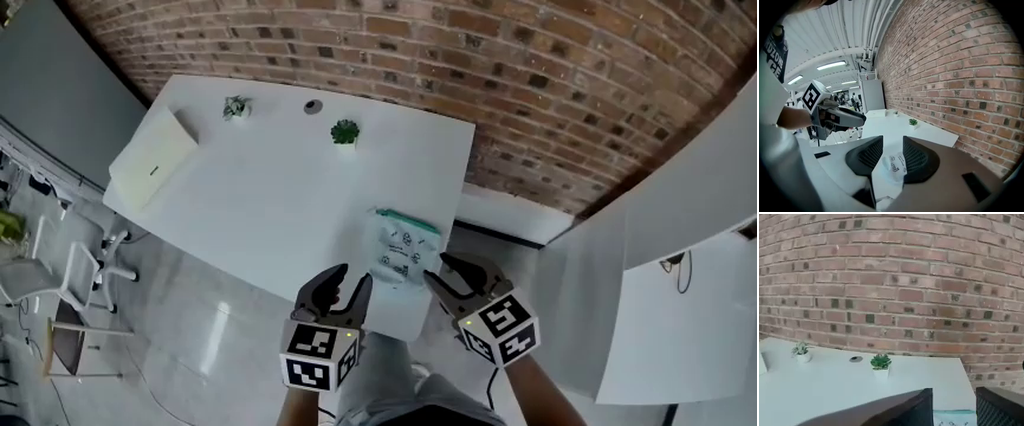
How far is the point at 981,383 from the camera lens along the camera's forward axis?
0.608 meters

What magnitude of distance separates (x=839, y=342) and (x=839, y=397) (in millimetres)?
357

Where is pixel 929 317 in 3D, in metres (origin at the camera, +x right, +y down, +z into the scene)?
(0.163, -0.011, 0.598)

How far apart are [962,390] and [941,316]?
1.065 feet

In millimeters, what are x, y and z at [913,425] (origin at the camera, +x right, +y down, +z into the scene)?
(8, 63, 71)

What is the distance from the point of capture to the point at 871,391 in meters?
0.455

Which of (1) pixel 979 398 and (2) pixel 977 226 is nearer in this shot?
(1) pixel 979 398

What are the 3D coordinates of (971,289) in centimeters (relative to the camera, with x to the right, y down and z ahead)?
(33.1, -13.9, 51.5)

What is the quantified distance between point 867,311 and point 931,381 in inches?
16.28

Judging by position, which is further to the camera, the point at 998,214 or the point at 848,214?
the point at 848,214

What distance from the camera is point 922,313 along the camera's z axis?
60.1 cm

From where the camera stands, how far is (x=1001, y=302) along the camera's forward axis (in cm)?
48.4

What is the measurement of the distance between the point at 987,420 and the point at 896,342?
1.987ft

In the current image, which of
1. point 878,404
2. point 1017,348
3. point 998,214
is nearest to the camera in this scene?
point 878,404

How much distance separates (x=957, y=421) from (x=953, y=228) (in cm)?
69.5

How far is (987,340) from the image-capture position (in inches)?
21.44

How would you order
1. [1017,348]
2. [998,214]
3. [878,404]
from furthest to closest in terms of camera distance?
1. [1017,348]
2. [998,214]
3. [878,404]

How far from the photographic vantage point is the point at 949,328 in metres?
0.584

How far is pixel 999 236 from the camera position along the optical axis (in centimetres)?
42.1

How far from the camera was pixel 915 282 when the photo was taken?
578 millimetres

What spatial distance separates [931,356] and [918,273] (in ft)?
1.299

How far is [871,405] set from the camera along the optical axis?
0.073 metres

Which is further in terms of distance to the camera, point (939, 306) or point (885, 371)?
point (939, 306)
